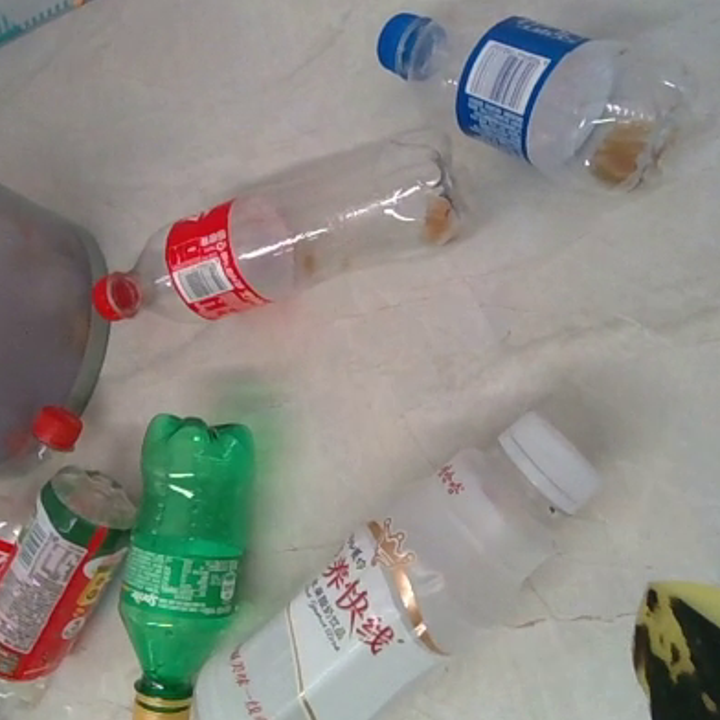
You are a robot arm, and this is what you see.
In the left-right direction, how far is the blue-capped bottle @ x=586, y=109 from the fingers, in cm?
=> 12.3 centimetres to the right, more or less.
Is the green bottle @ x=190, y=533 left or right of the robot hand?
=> I'd say left.
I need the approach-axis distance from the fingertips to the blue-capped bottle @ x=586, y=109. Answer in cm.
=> It's 24.2 centimetres.
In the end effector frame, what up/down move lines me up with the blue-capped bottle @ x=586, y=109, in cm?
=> 3.2 centimetres up in the wrist view.
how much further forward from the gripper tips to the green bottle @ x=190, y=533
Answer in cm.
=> About 21.6 centimetres.
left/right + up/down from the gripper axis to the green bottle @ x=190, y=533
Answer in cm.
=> Shift 4.8 centimetres to the left and 16.9 centimetres down.
